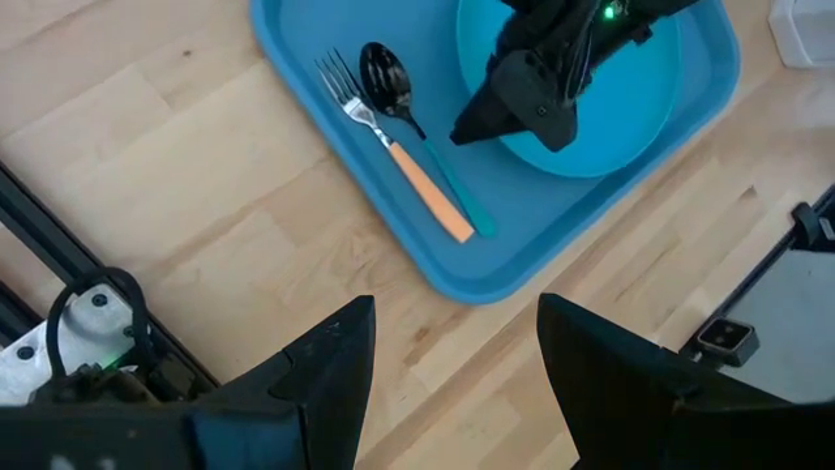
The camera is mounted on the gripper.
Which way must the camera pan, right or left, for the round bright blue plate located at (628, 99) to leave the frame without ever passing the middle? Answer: left
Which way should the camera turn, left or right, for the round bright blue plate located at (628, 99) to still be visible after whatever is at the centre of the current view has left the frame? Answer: right
